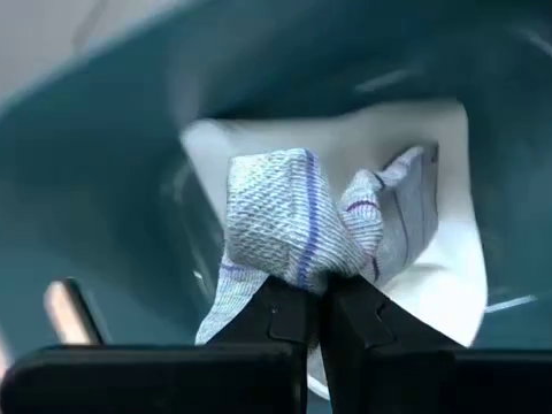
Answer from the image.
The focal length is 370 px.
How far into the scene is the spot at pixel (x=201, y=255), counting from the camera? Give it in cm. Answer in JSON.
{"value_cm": 23.5}

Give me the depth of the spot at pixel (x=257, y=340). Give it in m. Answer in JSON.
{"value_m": 0.059}

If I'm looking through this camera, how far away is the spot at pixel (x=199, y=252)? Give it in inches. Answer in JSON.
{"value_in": 9.3}

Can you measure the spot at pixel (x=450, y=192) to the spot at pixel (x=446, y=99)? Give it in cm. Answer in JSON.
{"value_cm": 5.0}

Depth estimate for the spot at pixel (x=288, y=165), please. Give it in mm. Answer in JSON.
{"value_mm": 93}

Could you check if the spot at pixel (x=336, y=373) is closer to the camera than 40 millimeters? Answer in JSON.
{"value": false}

